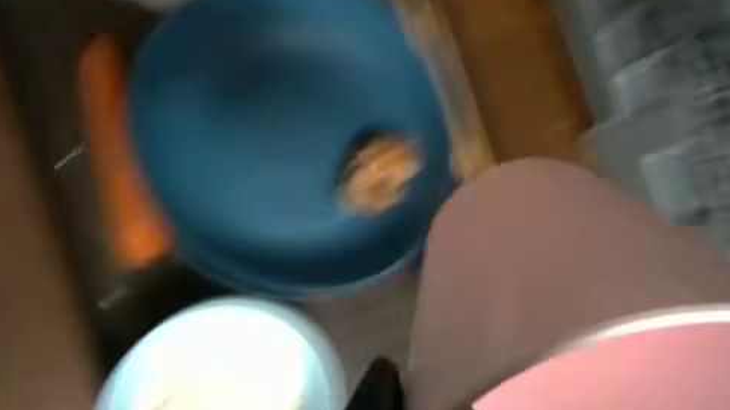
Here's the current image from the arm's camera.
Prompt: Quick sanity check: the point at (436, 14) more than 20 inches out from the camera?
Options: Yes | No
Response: No

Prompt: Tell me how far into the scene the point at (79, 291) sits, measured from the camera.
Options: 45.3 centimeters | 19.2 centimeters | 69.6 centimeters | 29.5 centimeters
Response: 29.5 centimeters

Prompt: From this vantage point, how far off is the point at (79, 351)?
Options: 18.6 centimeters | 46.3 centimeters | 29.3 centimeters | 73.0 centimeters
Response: 29.3 centimeters

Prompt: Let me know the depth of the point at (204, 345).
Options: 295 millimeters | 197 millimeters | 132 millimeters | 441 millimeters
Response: 295 millimeters

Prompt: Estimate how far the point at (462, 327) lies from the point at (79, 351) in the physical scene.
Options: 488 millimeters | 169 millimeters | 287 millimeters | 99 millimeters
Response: 287 millimeters

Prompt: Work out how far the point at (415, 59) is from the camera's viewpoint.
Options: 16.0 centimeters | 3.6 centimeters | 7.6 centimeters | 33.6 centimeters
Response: 33.6 centimeters

